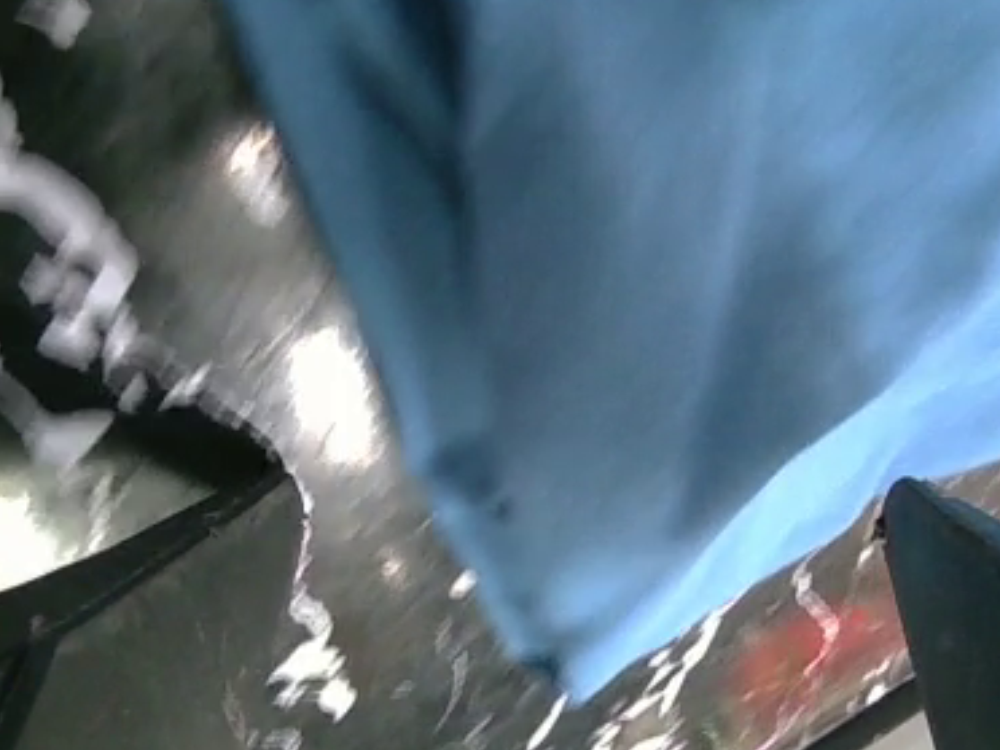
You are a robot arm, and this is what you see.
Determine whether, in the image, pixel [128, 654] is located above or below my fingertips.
below
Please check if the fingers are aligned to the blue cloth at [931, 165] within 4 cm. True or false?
false
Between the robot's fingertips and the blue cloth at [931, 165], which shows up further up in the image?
the blue cloth at [931, 165]
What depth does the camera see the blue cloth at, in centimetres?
12.2
